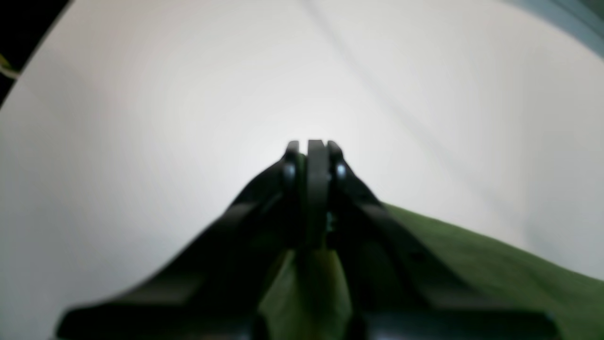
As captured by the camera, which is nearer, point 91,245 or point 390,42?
point 91,245

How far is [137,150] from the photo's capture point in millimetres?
212

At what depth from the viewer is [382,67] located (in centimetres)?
27.3

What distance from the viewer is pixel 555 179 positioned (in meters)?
0.25

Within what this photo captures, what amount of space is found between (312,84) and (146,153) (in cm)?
16.2

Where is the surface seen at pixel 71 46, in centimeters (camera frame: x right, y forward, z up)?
(-22.0, 23.5, 11.7)

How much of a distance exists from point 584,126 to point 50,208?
1.682ft

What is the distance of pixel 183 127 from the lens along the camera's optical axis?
22.4 cm

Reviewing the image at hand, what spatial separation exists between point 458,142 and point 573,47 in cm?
24.3

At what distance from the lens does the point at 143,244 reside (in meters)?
0.19

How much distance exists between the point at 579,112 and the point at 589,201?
109 millimetres

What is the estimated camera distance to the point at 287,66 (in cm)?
25.8

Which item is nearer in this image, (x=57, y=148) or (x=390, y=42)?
(x=57, y=148)

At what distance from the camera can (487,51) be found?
0.30 m

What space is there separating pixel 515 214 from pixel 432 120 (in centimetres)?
11.3

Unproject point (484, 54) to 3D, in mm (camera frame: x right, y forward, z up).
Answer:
(208, 297, 138)

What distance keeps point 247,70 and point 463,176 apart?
0.751 feet

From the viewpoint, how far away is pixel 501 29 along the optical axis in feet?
1.03

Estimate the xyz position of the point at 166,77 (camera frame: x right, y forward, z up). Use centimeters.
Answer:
(-13.1, 23.7, 8.9)

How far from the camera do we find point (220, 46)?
255 mm

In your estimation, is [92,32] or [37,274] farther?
[92,32]
